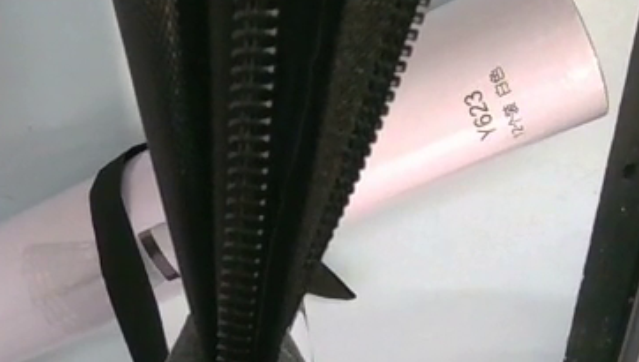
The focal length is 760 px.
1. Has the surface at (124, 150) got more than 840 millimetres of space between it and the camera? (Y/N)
N.
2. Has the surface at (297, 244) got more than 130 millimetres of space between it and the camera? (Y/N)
N.
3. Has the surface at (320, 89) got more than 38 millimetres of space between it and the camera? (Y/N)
Y.
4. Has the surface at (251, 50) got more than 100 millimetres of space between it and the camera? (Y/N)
N.
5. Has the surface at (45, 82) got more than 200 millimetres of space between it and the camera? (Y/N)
Y.
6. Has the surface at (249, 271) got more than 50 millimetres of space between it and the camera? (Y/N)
Y.
